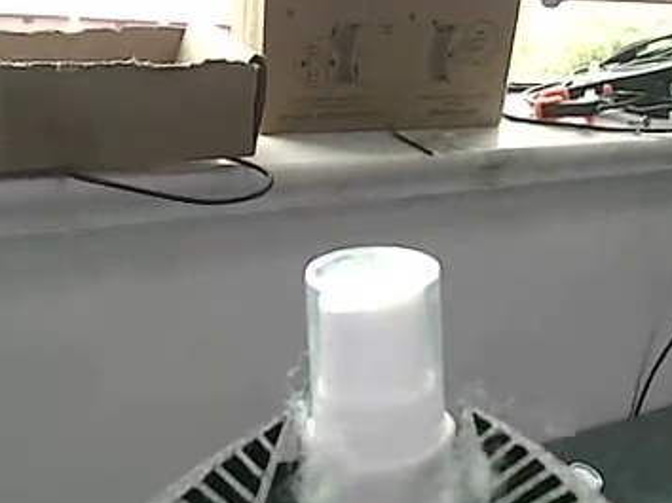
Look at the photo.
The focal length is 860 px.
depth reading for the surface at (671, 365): 0.745m
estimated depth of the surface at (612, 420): 0.737m
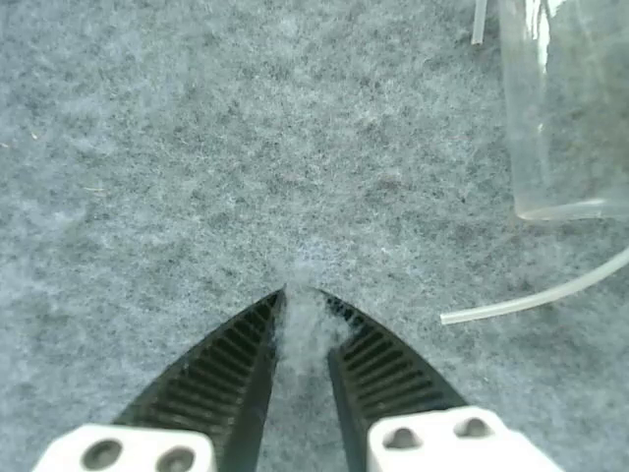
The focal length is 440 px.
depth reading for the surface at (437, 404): 0.087m
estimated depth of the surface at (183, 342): 0.134m
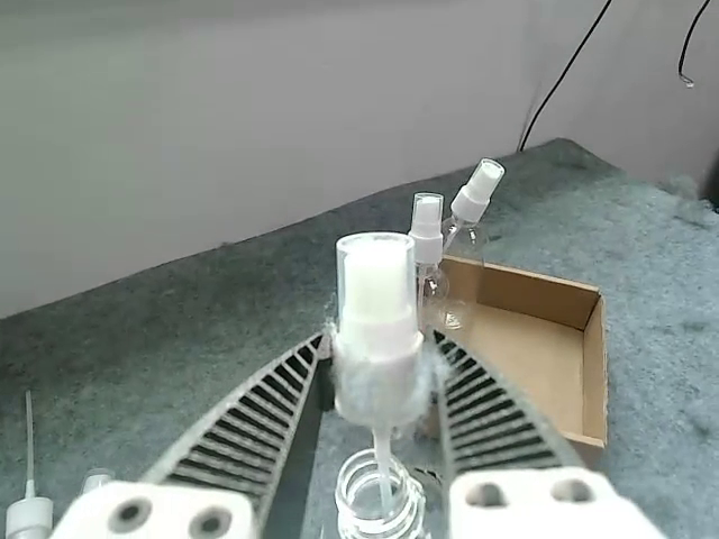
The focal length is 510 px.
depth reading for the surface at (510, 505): 0.074m
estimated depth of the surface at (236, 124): 0.443m
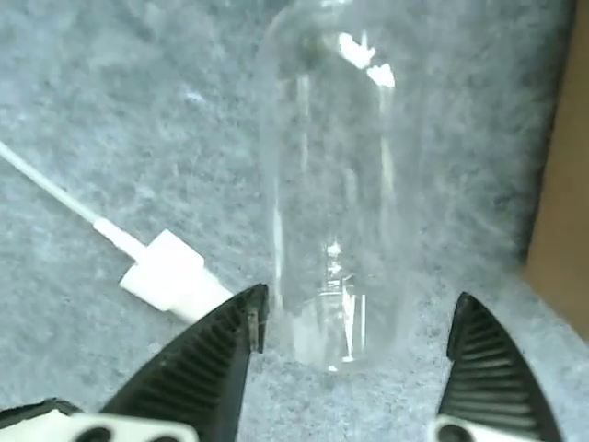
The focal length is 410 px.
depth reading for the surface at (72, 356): 0.160m
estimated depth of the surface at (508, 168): 0.134m
